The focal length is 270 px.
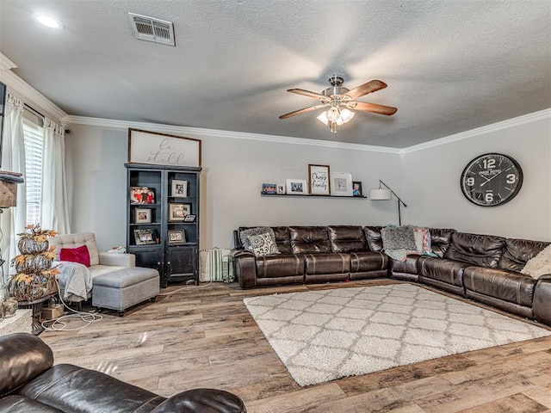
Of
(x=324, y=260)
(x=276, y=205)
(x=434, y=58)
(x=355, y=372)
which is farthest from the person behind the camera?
(x=276, y=205)

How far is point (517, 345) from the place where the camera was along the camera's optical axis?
2.42m

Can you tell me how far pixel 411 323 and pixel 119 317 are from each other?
3.17m

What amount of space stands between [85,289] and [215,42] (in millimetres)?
2898

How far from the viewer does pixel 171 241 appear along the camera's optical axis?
4375mm

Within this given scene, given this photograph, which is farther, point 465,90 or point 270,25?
point 465,90

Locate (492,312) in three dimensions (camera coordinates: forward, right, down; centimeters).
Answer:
(319, 254, 125)

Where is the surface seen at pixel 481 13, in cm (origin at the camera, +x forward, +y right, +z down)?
(193, 146, -137)

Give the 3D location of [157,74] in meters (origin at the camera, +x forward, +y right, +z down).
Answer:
(2.84, -1.24, -1.38)

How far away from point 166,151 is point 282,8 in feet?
10.5

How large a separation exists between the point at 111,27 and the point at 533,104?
4897 mm

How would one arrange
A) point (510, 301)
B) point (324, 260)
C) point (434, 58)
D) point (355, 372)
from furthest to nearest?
point (324, 260)
point (510, 301)
point (434, 58)
point (355, 372)

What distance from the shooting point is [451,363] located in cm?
214

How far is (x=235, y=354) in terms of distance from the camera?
229 cm

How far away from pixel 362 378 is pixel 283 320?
1137 millimetres

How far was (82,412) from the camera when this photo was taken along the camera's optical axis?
969 millimetres

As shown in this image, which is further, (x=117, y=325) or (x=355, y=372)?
(x=117, y=325)

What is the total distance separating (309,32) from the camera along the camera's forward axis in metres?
2.14

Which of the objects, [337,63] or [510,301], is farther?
[510,301]

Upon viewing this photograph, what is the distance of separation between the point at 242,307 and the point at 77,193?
314 centimetres

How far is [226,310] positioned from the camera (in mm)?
3295

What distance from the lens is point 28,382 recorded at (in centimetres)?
115

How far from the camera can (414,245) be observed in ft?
16.2
